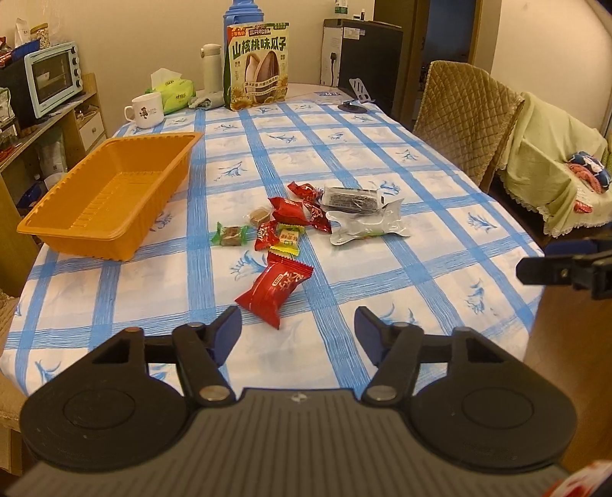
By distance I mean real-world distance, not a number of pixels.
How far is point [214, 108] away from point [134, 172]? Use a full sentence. The 3D distance between point [214, 108] and point [134, 172] comes to 373 mm.
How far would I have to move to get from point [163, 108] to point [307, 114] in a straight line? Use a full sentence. A string stretched from point [163, 108] to point [307, 114] would measure 414 mm.
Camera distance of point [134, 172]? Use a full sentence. Point [134, 172] lies at roughly 455 mm from the camera.
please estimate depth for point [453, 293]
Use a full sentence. Relative to the camera, point [453, 293] sits at a depth of 287 mm.
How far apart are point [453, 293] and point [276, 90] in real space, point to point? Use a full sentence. Point [453, 293] and point [276, 90] sit about 718 mm from each other.
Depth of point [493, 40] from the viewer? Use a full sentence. The photo places point [493, 40] at a depth of 1270 mm.
